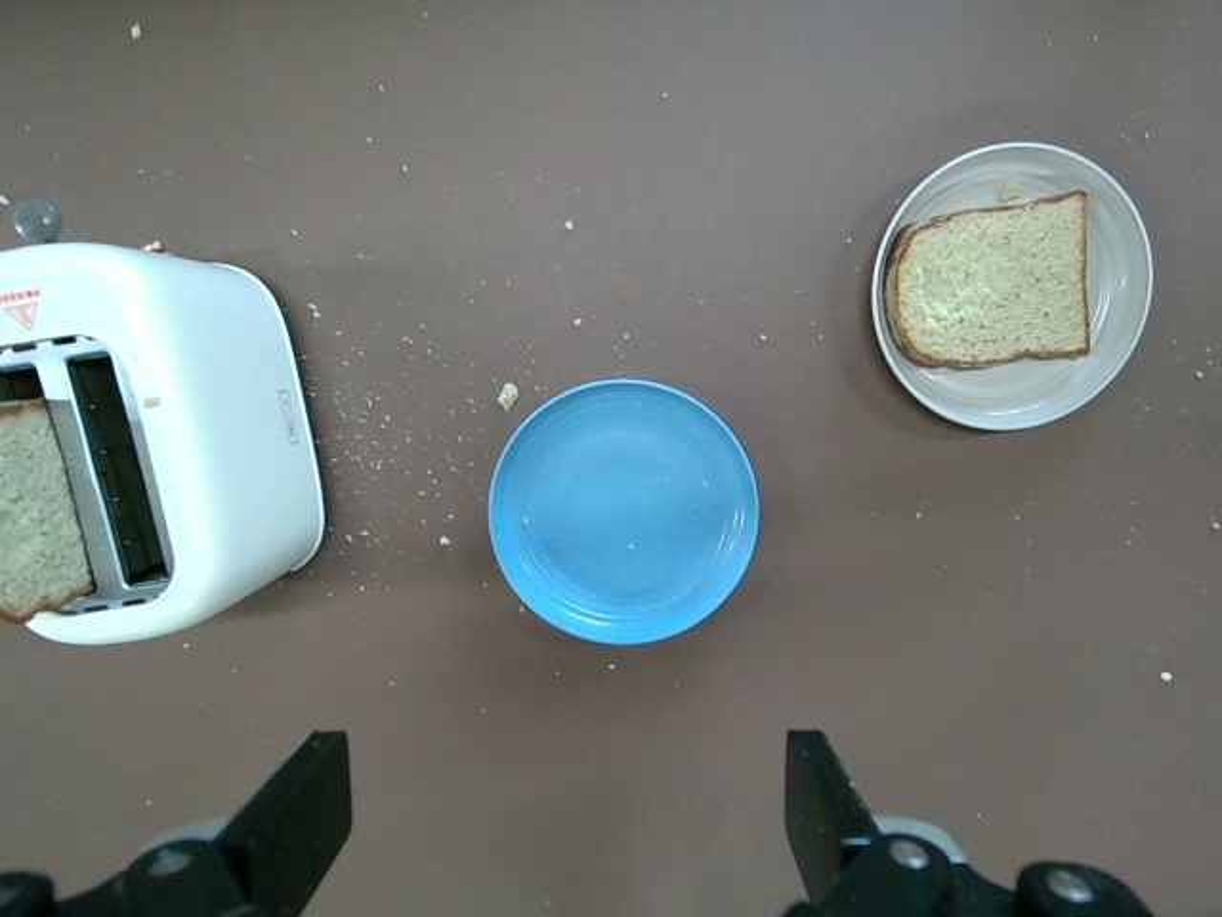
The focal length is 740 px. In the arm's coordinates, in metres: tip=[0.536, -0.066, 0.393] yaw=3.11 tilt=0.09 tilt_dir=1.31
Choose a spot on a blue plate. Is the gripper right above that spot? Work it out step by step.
Blue plate: at (625, 497)
Spot straight below the gripper: (614, 459)
Gap right in the image: about 0.008 m
Gap up in the image: about -0.029 m
Image right, in the arm's axes = (cos(yaw), sin(yaw)) = (cos(3.11), sin(3.11)) = (-1.000, 0.032)
Image up, in the arm's axes = (-sin(yaw), cos(yaw)) = (-0.032, -1.000)
Move = gap right * image right + gap up * image up = 0.008 * (-1.000, 0.032) + (-0.029) * (-0.032, -1.000) = (-0.007, 0.029) m
New position = tip + move = (0.536, -0.066) + (-0.007, 0.029) = (0.529, -0.037) m
Distance to move = sqrt((-0.007)^2 + 0.029^2) = 0.030 m
Lined up (within 0.02 m)? 0.030 >= 0.02, so no
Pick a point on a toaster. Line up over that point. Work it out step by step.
Toaster: at (159, 362)
Spot straight below the gripper: (614, 459)
Gap right in the image: about -0.238 m
Gap up in the image: about 0.083 m
Image right, in the arm's axes = (cos(yaw), sin(yaw)) = (cos(3.11), sin(3.11)) = (-1.000, 0.032)
Image up, in the arm's axes = (-sin(yaw), cos(yaw)) = (-0.032, -1.000)
Move = gap right * image right + gap up * image up = -0.238 * (-1.000, 0.032) + 0.083 * (-0.032, -1.000) = (0.235, -0.091) m
New position = tip + move = (0.536, -0.066) + (0.235, -0.091) = (0.771, -0.157) m
Distance to move = sqrt(0.235^2 + (-0.091)^2) = 0.252 m
Lined up before the move (within 0.02 m)? 0.252 >= 0.02, so no
